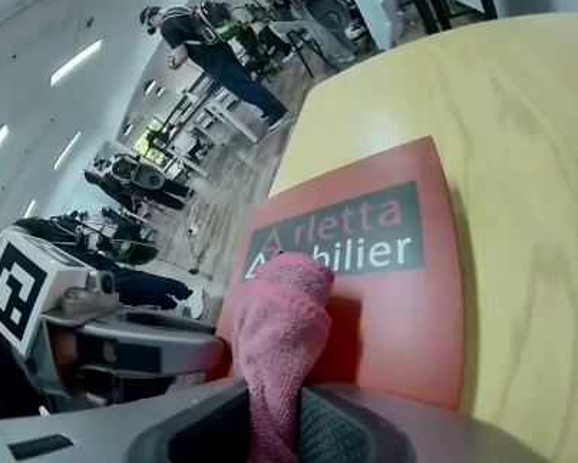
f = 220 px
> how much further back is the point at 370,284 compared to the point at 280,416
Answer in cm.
3.4
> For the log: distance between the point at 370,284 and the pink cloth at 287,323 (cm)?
4.8
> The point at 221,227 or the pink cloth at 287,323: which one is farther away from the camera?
point at 221,227
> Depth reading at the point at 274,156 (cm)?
201.7
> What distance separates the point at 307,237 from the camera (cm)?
14.8
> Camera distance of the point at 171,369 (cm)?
11.4
